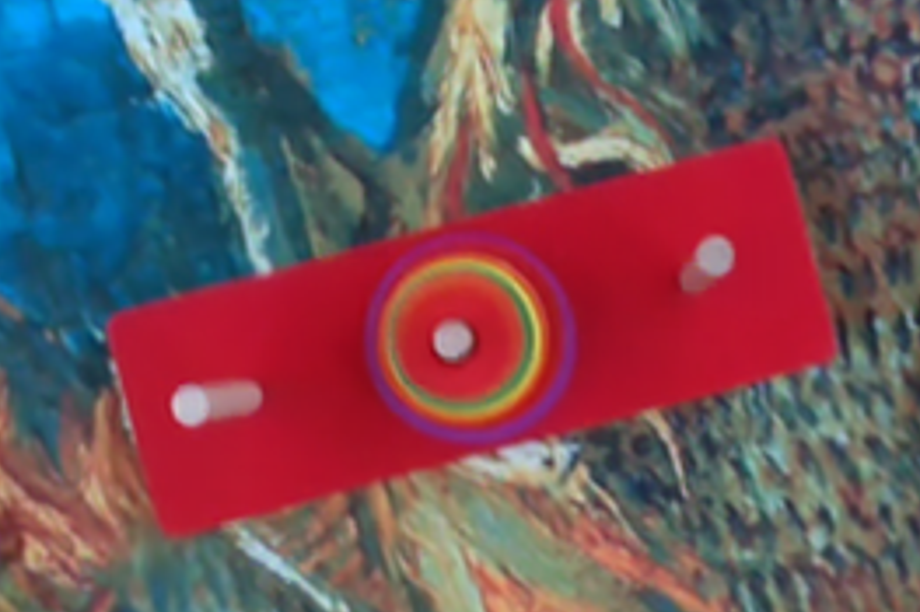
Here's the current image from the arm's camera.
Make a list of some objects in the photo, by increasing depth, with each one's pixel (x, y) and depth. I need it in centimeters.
- colorful stacking ring: [470, 340], 34.1 cm
- red peg board: [617, 250], 39.6 cm

